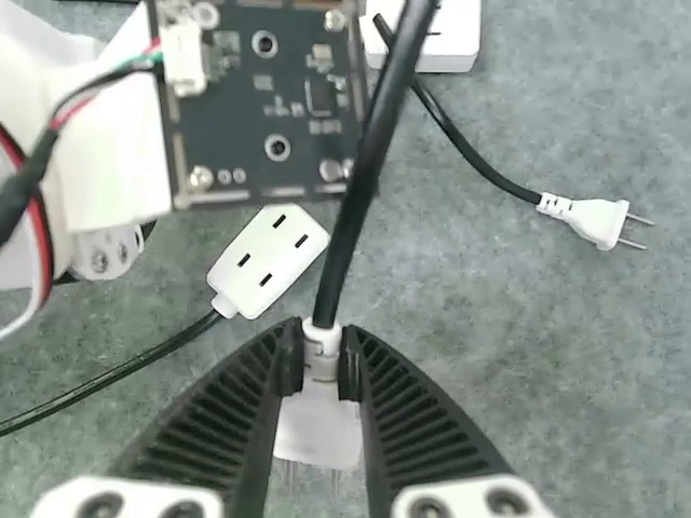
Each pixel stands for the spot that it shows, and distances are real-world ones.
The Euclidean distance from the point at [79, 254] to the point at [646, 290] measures 244 millimetres.
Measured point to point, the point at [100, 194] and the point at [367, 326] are 143 millimetres apart.
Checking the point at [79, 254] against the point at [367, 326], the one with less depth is the point at [79, 254].
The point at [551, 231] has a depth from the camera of 237 millimetres.
